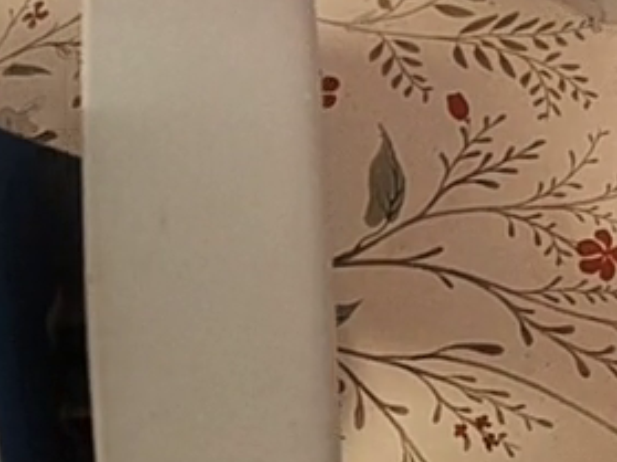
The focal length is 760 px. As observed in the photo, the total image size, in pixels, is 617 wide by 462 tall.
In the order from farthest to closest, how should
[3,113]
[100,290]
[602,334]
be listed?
[3,113] > [602,334] > [100,290]

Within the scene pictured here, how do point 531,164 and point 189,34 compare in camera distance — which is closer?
point 189,34

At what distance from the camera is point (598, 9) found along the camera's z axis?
0.211 m

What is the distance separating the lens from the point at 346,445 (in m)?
0.203

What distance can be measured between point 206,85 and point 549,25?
0.175 m

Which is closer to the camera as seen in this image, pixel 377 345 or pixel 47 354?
pixel 47 354

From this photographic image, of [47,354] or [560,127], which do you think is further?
[560,127]

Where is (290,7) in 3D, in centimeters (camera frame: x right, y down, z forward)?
(-0.2, -2.4, 7.8)

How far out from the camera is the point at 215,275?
75 millimetres

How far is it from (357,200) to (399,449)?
74mm

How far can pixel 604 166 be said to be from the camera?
20.2cm

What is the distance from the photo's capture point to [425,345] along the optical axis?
0.671 ft

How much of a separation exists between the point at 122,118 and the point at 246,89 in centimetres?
1.3

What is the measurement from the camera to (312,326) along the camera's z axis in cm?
7.7

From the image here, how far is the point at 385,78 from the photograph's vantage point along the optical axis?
0.771ft

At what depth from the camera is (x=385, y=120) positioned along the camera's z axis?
23.0cm

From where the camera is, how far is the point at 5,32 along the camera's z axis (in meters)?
0.311

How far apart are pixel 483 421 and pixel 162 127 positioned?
145 millimetres

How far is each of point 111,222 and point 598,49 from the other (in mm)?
183

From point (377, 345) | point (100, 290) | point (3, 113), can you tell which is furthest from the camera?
point (3, 113)

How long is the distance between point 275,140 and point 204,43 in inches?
0.50

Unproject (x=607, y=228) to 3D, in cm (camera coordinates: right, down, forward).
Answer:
(8.2, -0.1, 19.7)

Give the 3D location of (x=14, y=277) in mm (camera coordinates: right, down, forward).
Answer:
(-29, 5, 72)
